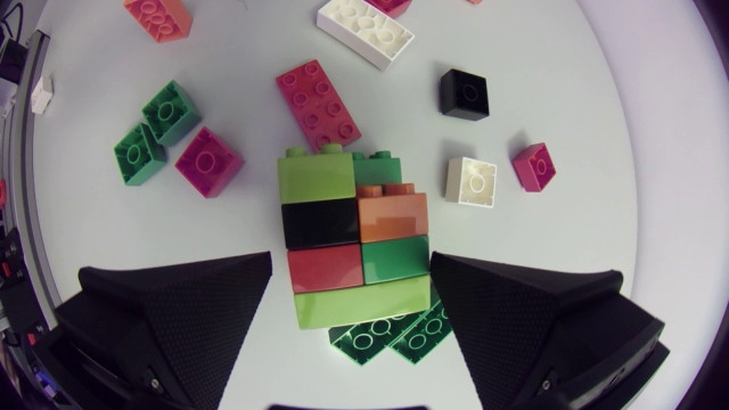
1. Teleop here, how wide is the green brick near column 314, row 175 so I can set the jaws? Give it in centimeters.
Best guess: 1.8 cm.
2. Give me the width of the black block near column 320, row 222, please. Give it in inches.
My estimate is 0.7 in.
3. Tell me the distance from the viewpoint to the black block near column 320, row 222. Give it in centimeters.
Around 10.5 cm.
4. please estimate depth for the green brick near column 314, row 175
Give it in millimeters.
About 105 mm.
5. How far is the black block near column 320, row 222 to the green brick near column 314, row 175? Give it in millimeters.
Close to 19 mm.
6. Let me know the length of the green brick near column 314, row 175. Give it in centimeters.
Around 3.1 cm long.
